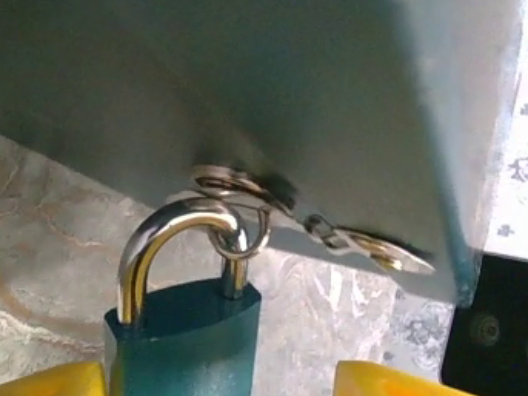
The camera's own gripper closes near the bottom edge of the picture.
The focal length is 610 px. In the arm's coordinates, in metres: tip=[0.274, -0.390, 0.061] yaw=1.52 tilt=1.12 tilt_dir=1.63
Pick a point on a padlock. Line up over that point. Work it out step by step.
Padlock: pixel (180, 359)
Going straight down, the gripper lands at: (5, 322)
Offset right in the picture ~ -0.003 m
Offset up in the picture ~ 0.008 m (as if seen from straight overhead; perspective puts the point's pixel below the landing spot)
Picture right, in the arm's axes = (cos(yaw), sin(yaw)) = (cos(1.52), sin(1.52)) = (0.051, 0.999)
Picture up, in the arm's axes = (-sin(yaw), cos(yaw)) = (-0.999, 0.051)
Move = offset right * picture right + offset up * picture up = -0.003 * (0.051, 0.999) + 0.008 * (-0.999, 0.051) = (-0.008, -0.003) m
Target = tip + move = (0.274, -0.390) + (-0.008, -0.003) = (0.266, -0.393) m
Distance to move = sqrt((-0.008)**2 + (-0.003)**2) = 0.009 m
Lined up before moving (within 0.02 m)? 0.009 < 0.02, so yes
